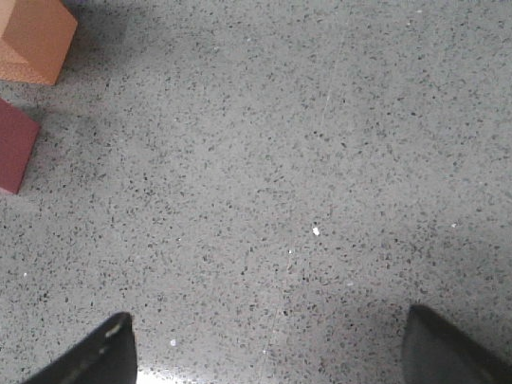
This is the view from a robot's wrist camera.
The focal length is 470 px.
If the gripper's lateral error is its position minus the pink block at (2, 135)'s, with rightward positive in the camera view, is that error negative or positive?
positive
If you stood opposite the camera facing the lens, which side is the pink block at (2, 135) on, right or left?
right
